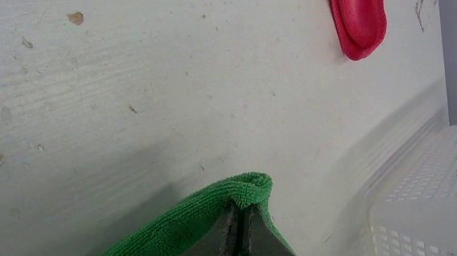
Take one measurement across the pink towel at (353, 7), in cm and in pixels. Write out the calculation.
Real size ≈ 4.4 cm
Opposite edges: (332, 10), (383, 4)
Apparent size = √((383 − 332)² + (10 − 4)²) = 51 px
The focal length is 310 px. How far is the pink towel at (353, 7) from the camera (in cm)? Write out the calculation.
Depth = focal length × real size ÷ apparent size = 310 × 4.4 ÷ 51 = 26.7 cm
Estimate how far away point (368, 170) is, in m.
0.345
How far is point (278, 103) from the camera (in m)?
0.239
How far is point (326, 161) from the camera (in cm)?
28.6
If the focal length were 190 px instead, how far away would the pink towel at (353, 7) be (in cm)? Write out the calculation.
Depth = focal length × real size ÷ apparent size = 190 × 4.4 ÷ 51 = 16.4 cm
